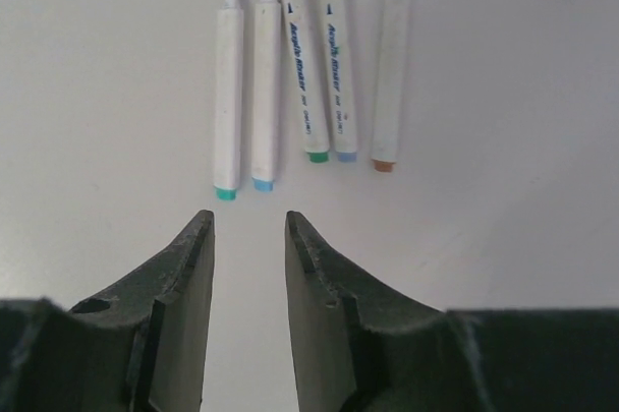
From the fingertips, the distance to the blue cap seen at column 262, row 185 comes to 3.2 inches.
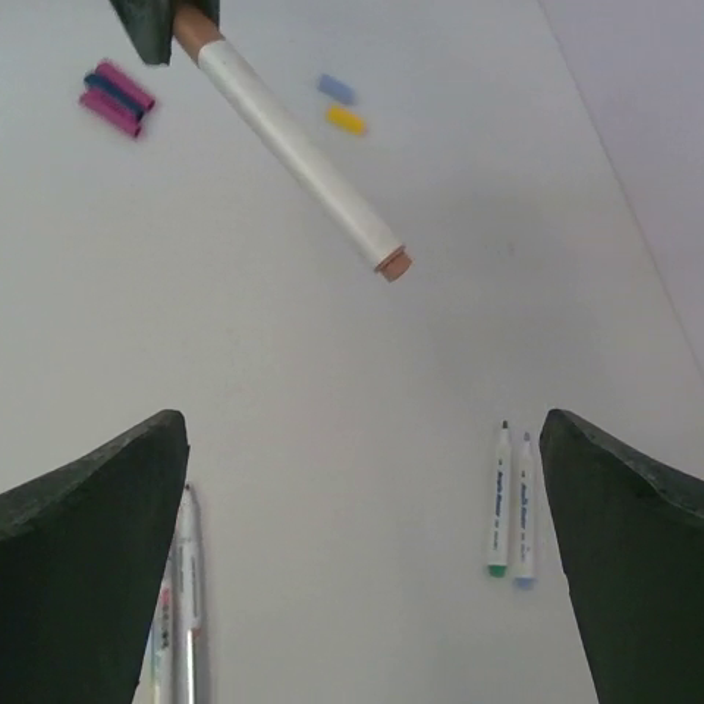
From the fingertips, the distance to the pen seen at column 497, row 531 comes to 12.7 inches.
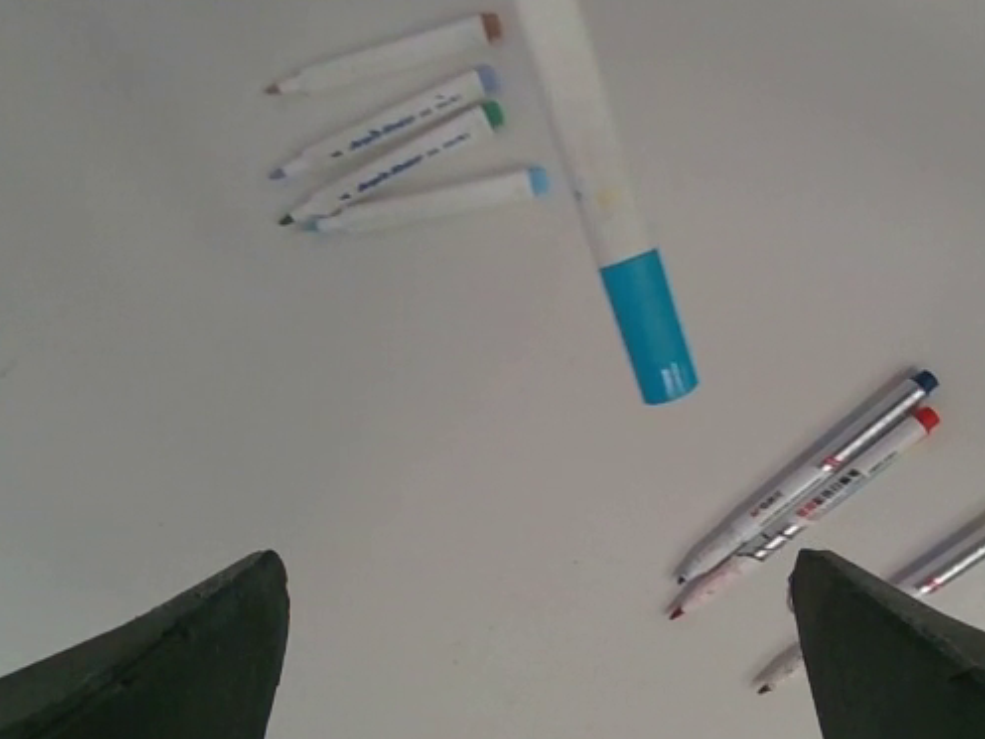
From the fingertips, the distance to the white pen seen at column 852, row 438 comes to 9.3 inches.
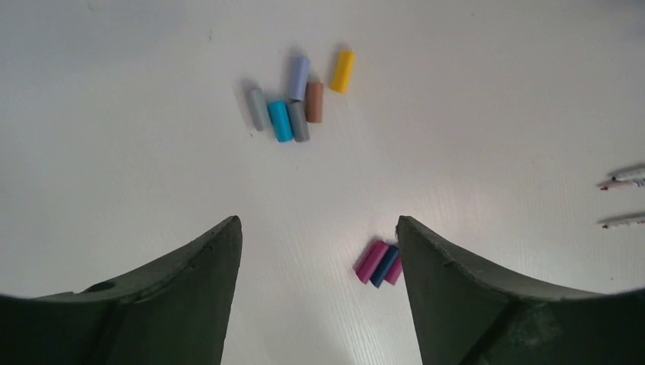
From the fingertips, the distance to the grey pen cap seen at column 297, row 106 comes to 4.7 inches.
